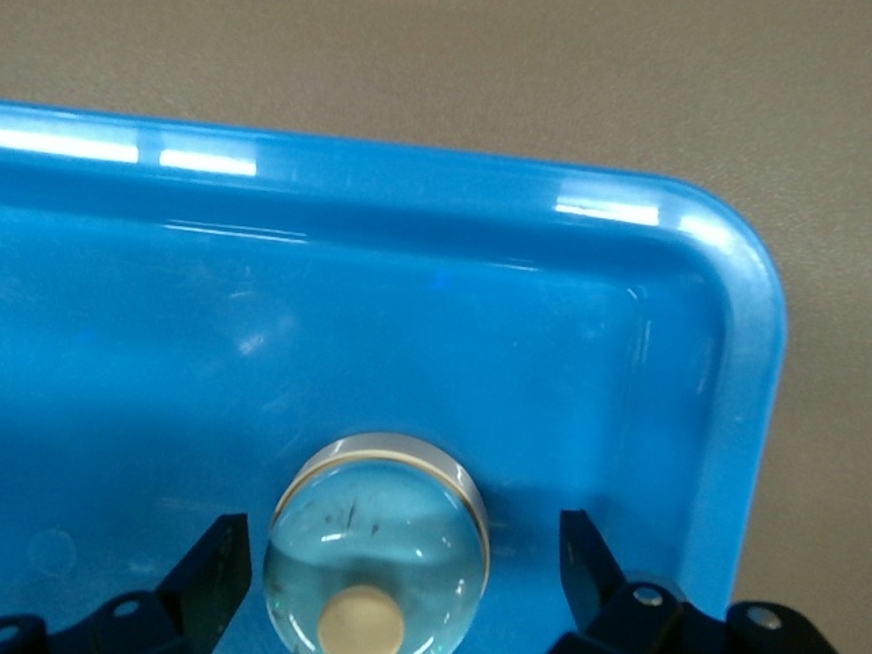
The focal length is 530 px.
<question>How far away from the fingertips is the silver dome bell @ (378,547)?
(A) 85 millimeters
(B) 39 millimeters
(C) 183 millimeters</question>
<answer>(B) 39 millimeters</answer>
